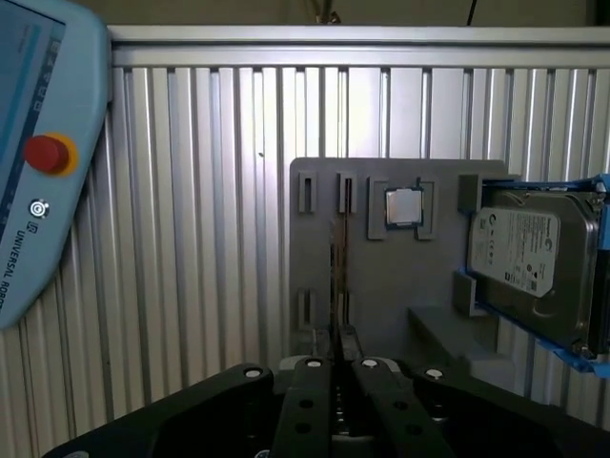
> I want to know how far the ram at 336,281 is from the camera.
35.7 cm.
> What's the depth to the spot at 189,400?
9.7 cm.
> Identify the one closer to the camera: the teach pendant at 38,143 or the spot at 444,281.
The teach pendant at 38,143.
